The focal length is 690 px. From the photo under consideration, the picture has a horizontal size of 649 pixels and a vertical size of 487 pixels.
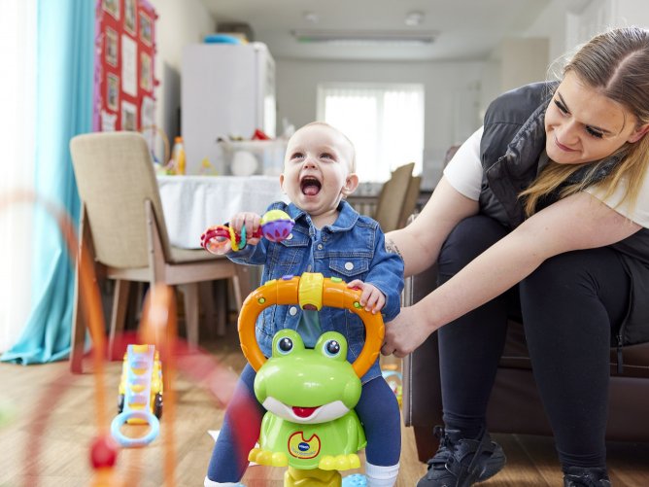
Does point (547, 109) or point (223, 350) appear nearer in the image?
point (547, 109)

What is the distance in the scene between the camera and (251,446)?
1.01 m

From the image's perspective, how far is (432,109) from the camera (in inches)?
306

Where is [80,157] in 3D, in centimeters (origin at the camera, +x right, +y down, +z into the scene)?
(-82, -29, 234)

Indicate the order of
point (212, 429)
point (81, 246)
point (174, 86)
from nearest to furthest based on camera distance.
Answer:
1. point (212, 429)
2. point (81, 246)
3. point (174, 86)

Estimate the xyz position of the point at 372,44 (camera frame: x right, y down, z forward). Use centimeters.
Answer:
(47, -196, 684)

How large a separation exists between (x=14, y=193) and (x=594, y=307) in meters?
0.83

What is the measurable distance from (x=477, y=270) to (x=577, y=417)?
272 millimetres

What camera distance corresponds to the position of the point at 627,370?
1270 mm

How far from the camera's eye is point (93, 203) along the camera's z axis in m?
2.35

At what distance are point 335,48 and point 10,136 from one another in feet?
16.2

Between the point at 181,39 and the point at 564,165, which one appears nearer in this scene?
the point at 564,165

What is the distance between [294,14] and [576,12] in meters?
2.26

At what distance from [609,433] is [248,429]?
2.40ft

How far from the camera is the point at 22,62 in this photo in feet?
8.70

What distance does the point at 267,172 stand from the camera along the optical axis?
10.9 ft

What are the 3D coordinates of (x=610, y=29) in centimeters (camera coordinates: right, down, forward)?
(45, -34, 108)

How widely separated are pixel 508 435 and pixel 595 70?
3.08 ft

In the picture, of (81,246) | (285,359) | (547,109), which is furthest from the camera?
(81,246)

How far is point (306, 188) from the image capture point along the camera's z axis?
1.07 metres

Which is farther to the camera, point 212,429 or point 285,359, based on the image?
point 212,429

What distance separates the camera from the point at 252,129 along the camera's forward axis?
4749 mm

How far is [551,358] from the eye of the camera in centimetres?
107
